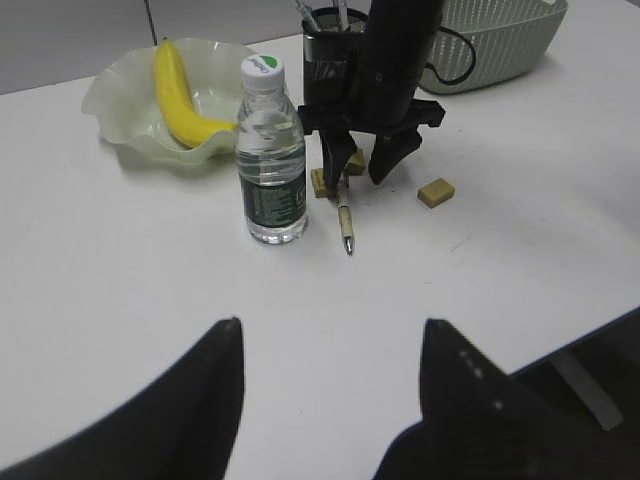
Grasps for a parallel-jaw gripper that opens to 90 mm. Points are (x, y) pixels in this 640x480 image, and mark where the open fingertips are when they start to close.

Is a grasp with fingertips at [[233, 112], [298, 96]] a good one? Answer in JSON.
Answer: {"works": true}

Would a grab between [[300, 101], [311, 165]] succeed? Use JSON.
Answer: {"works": false, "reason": "slips"}

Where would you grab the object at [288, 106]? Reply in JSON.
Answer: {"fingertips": [[228, 109], [304, 105]]}

